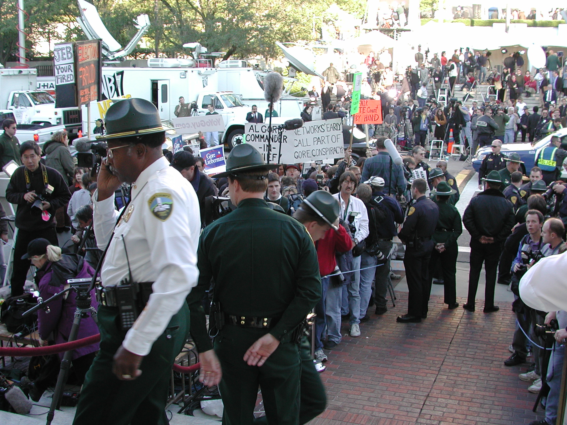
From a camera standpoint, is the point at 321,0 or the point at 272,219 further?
the point at 321,0

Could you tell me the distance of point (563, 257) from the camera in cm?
245

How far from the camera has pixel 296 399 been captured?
10.7 feet

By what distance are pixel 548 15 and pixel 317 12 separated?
19.3 metres

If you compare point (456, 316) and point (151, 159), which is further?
point (456, 316)

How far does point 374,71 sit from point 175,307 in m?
31.7

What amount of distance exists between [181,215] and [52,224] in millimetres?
5052

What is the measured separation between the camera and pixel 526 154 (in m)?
17.0

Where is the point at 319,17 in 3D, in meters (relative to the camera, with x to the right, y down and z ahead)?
(2.37, -12.86, 39.03)

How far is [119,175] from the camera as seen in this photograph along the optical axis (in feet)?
9.83

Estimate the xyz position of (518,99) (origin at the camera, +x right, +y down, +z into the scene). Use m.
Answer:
(10.97, -5.29, 27.47)

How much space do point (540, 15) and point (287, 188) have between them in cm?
4520

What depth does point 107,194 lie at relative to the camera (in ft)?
10.9

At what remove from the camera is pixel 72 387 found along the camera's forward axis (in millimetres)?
5429

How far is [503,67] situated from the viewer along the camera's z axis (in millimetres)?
35175

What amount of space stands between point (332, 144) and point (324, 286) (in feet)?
12.9

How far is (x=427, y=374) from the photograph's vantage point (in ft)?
19.8

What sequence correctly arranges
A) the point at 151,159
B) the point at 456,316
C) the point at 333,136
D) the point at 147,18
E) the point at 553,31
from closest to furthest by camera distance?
the point at 151,159
the point at 456,316
the point at 333,136
the point at 147,18
the point at 553,31

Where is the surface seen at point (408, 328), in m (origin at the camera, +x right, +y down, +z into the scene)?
(1.56, 1.45, 7.37)

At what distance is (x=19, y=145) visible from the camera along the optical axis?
12.4 metres

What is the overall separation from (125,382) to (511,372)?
4.68 meters

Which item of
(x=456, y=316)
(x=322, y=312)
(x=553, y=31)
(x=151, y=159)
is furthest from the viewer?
(x=553, y=31)

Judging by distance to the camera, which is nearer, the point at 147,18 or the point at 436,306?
the point at 436,306
